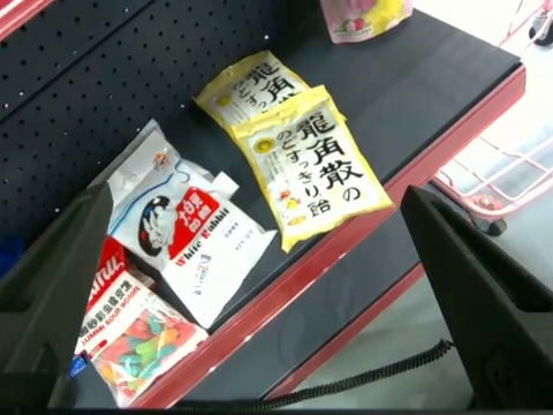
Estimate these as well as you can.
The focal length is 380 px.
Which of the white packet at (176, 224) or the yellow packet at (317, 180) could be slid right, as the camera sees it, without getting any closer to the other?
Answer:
the yellow packet
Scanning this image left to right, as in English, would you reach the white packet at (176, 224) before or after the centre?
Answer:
before
